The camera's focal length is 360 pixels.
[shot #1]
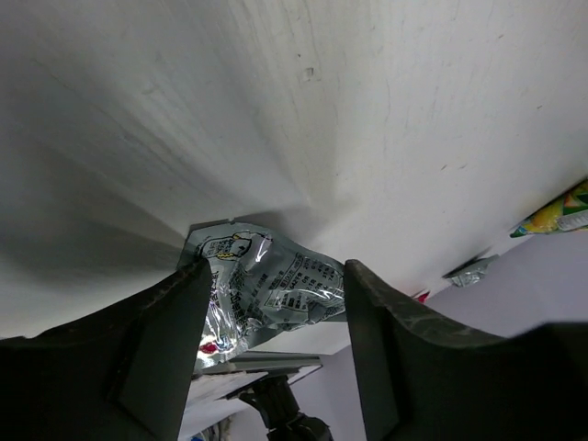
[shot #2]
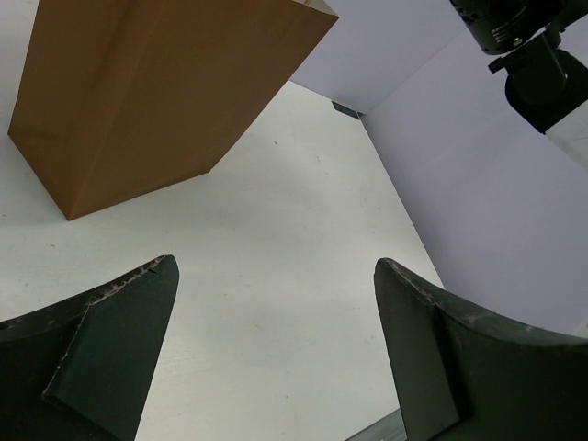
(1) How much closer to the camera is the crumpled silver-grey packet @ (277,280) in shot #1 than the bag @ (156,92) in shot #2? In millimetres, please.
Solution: 131 mm
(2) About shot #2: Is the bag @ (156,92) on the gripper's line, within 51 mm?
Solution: nope
